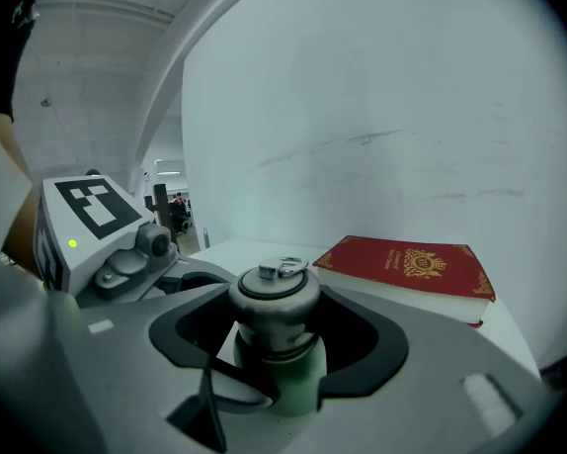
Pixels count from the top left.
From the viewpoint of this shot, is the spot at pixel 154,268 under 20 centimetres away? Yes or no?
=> Yes.
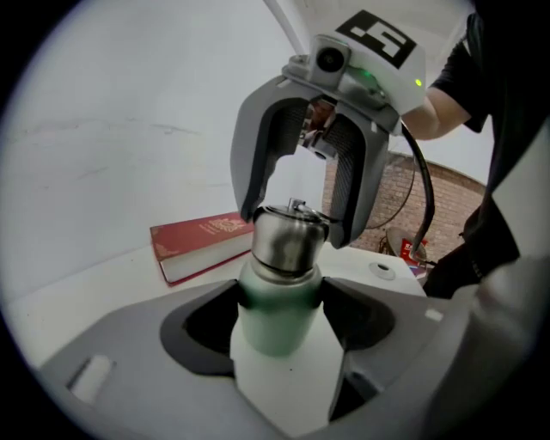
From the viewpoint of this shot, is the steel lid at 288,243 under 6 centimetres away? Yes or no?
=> No.
